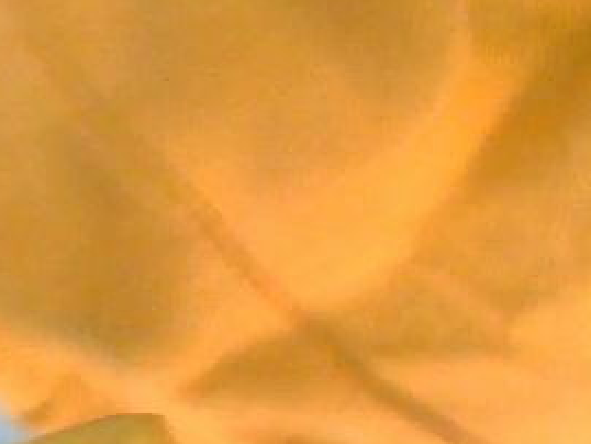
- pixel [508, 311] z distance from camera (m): 0.132
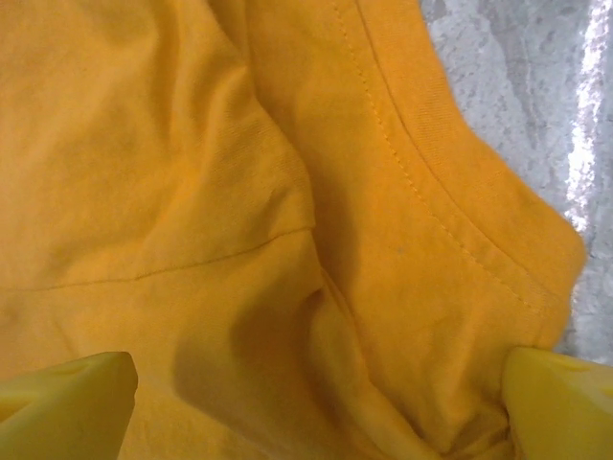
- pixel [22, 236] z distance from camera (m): 0.121
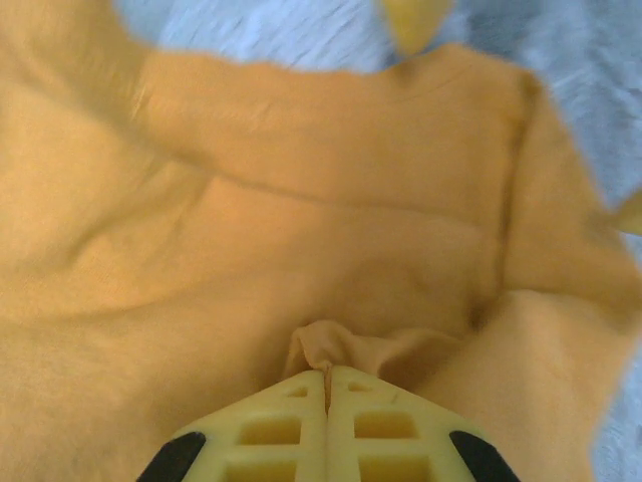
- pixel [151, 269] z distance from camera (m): 0.104
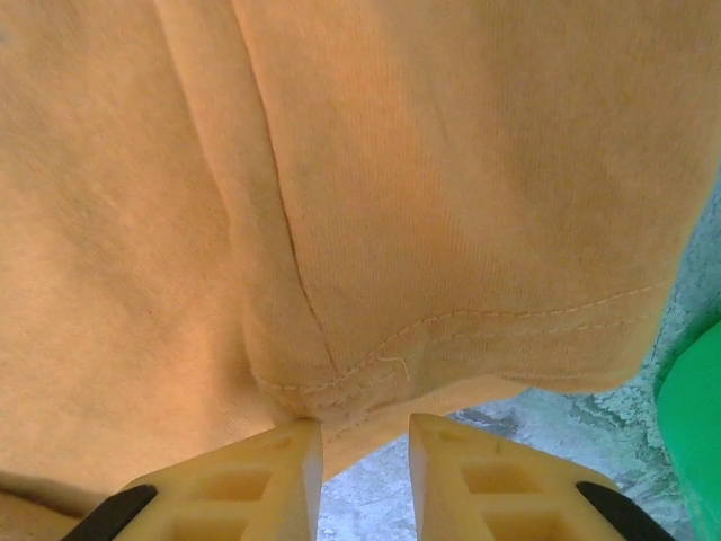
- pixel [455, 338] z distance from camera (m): 0.088
